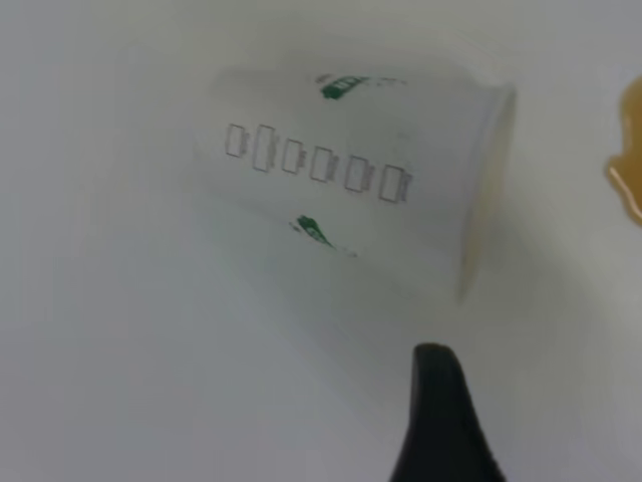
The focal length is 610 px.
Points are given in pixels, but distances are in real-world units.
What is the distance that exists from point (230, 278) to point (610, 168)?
0.645 feet

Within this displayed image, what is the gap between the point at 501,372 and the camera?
0.305m

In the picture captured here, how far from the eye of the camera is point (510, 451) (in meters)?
0.305

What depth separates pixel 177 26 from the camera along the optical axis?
0.329 m

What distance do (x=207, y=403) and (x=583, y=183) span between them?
223 millimetres

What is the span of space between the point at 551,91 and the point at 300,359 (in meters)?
0.183

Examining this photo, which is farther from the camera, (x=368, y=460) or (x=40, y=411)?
(x=40, y=411)

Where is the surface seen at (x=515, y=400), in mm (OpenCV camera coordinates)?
(92, 75, 304)

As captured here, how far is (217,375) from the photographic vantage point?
333 mm

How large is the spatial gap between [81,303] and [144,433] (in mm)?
80

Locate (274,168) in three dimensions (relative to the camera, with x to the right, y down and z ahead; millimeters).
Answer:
(-21, -32, 244)

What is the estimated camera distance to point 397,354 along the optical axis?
0.314 m

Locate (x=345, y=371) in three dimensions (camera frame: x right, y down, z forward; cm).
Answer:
(0.9, 6.4, 32.0)

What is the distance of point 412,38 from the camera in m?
0.308

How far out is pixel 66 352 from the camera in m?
0.348

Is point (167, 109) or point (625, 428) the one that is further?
point (167, 109)

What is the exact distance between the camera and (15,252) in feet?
1.153

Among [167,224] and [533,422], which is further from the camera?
[167,224]

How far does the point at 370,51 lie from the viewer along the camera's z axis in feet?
1.024

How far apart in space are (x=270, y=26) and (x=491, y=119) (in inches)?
6.13

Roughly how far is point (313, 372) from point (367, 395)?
3.1cm
